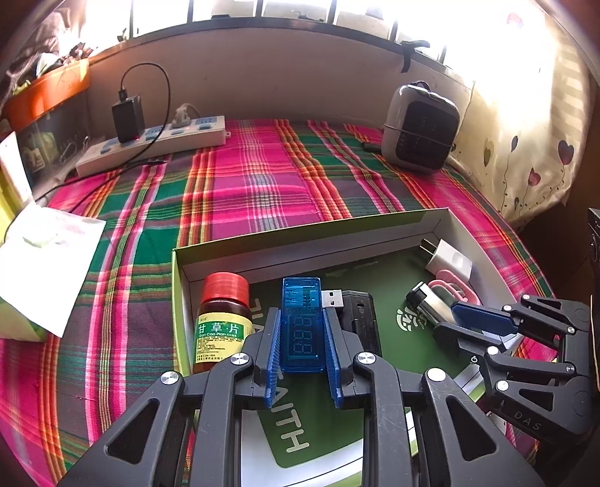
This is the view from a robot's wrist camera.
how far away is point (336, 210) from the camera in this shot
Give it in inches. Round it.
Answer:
9
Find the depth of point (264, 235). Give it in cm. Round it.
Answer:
14
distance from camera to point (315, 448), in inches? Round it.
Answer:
4
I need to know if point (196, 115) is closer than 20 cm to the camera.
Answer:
no
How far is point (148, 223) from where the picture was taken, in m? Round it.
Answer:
0.18
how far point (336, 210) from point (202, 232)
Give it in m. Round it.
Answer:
0.13
